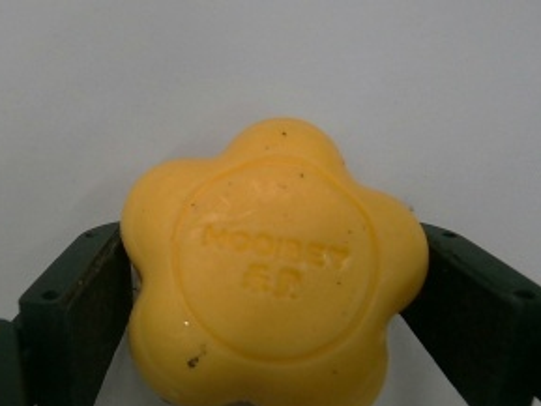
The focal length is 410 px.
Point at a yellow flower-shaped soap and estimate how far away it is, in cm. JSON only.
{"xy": [277, 251], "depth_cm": 6.5}
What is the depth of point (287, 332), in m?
0.063
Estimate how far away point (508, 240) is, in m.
0.112
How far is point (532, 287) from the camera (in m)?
0.067
